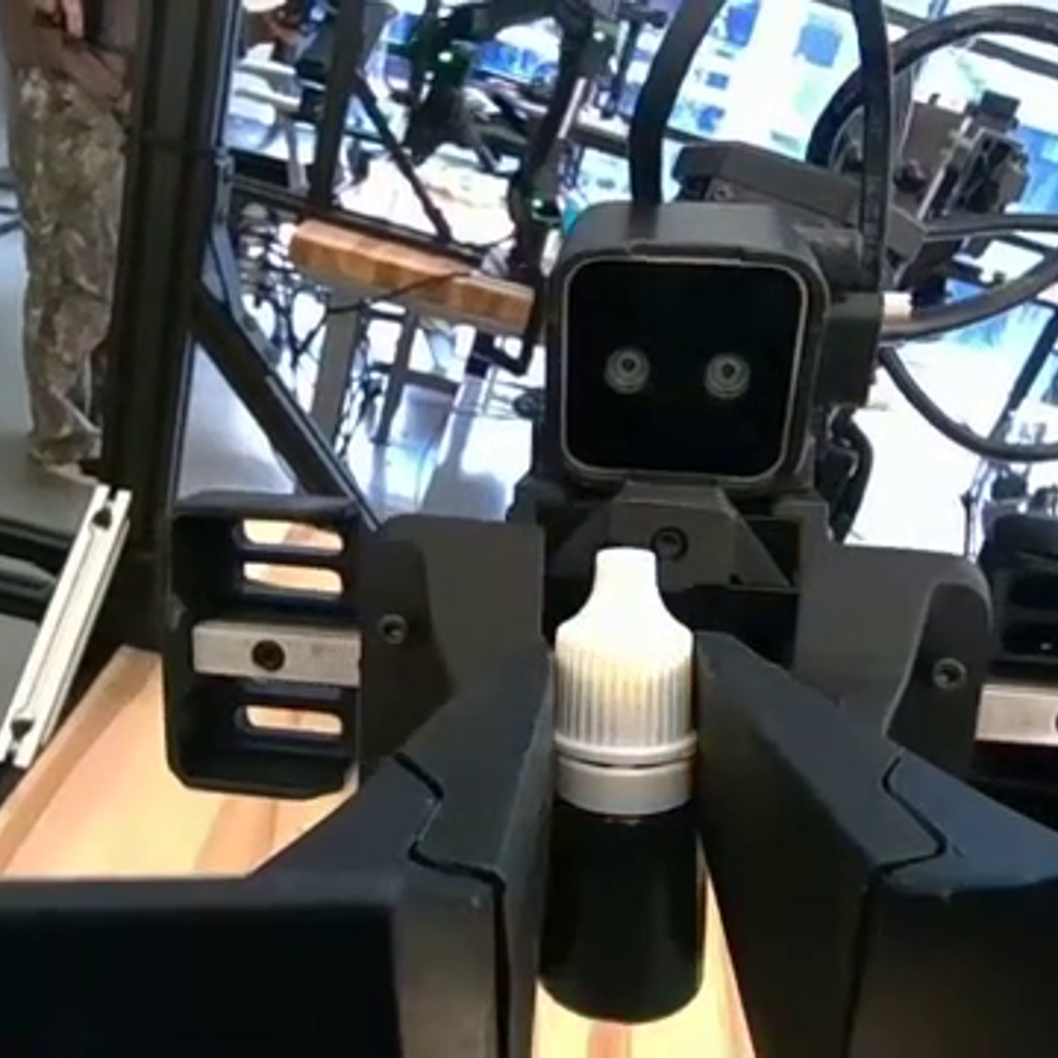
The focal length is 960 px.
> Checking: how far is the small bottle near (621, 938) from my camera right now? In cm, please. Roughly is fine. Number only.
10
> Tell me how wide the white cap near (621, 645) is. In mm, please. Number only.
13
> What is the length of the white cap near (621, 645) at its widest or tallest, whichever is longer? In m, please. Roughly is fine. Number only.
0.03
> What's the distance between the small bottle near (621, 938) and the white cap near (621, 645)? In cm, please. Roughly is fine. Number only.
3
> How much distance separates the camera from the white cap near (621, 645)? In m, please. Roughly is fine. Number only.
0.09
